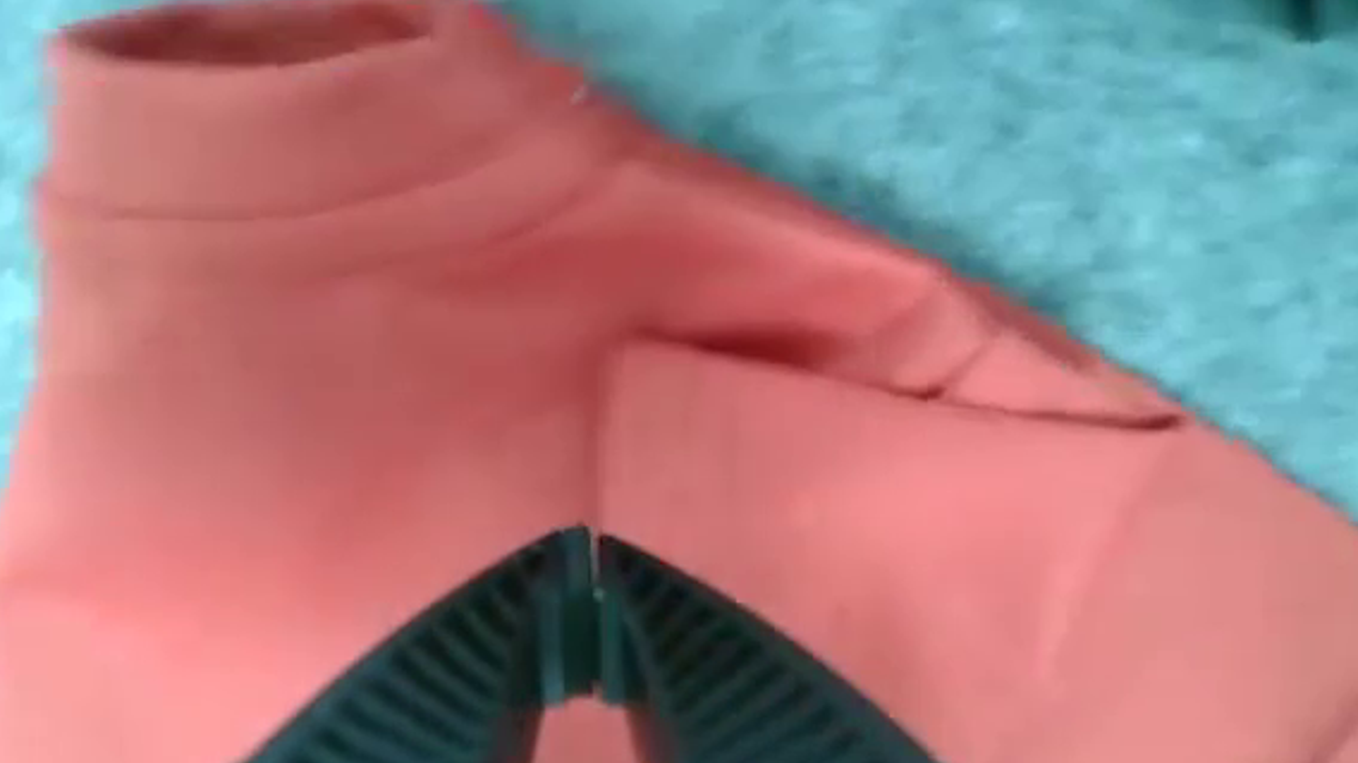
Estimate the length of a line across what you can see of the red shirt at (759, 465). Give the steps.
Actual span ≈ 16.6 cm
Endpoints: (15, 457), (1275, 471)
Span in the image = √((1275 - 15)² + (471 - 457)²) = 1260 px
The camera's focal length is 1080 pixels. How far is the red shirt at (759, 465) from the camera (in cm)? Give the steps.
Depth = focal length · actual span / span in the image = 1080 · 16.6 / 1260 = 14.2 cm
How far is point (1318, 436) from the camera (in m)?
0.150
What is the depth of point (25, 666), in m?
0.145
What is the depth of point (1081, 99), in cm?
14.6
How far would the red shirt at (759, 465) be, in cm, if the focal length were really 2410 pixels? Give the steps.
Depth = focal length · actual span / span in the image = 2410 · 16.6 / 1260 = 31.8 cm
